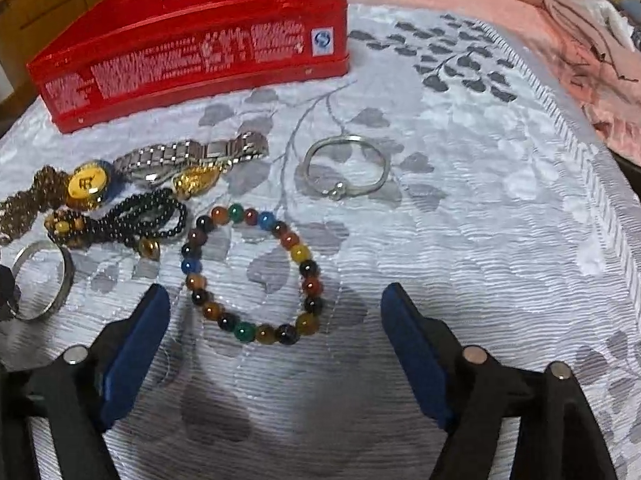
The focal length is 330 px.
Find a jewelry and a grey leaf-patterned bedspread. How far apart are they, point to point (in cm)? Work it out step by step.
Jewelry: at (306, 324), depth ≈ 11.6 cm
Grey leaf-patterned bedspread: at (507, 219), depth ≈ 13.6 cm
Difference across the image ≈ 11.0 cm
Depth difference = 13.6 − 11.6 = 2.0 cm
Straight-line distance = √(difference across the image² + depth difference²) = √(11.0² + 2.0²) = 11.2 cm
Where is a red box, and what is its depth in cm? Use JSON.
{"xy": [240, 25], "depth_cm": 19.1}
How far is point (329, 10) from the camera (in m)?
0.189
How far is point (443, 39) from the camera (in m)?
0.269
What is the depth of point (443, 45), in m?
0.259
